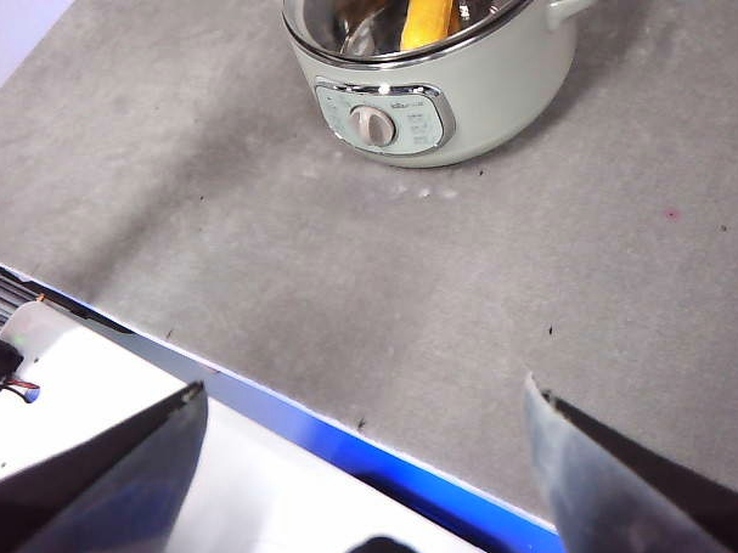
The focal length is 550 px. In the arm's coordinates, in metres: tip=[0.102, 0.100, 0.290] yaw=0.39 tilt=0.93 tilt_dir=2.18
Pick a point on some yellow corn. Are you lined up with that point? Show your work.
Yellow corn: at (420, 27)
Spot straight below the gripper: (490, 531)
Error right in the image ≈ -0.011 m
Error up in the image ≈ 0.407 m
Image right, in the arm's axes = (cos(yaw), sin(yaw)) = (cos(0.39), sin(0.39)) = (0.925, 0.380)
Image up, in the arm's axes = (-sin(yaw), cos(yaw)) = (-0.380, 0.925)
Move = error right · image right + error up · image up = -0.011 · (0.925, 0.380) + 0.407 · (-0.380, 0.925) = (-0.165, 0.372) m
New position = tip + move = (0.102, 0.100) + (-0.165, 0.372) = (-0.063, 0.472) m
Distance to move = √((-0.165)² + 0.372²) = 0.407 m
Lined up (within 0.02 m)? 0.407 ≥ 0.02, so no
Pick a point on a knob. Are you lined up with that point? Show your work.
Knob: at (373, 127)
Spot straight below the gripper: (490, 531)
Error right in the image ≈ -0.054 m
Error up in the image ≈ 0.295 m
Image right, in the arm's axes = (cos(yaw), sin(yaw)) = (cos(0.39), sin(0.39)) = (0.925, 0.380)
Image up, in the arm's axes = (-sin(yaw), cos(yaw)) = (-0.380, 0.925)
Move = error right · image right + error up · image up = -0.054 · (0.925, 0.380) + 0.295 · (-0.380, 0.925) = (-0.162, 0.252) m
New position = tip + move = (0.102, 0.100) + (-0.162, 0.252) = (-0.060, 0.352) m
Distance to move = √((-0.162)² + 0.252²) = 0.300 m
Lined up (within 0.02 m)? 0.300 ≥ 0.02, so no
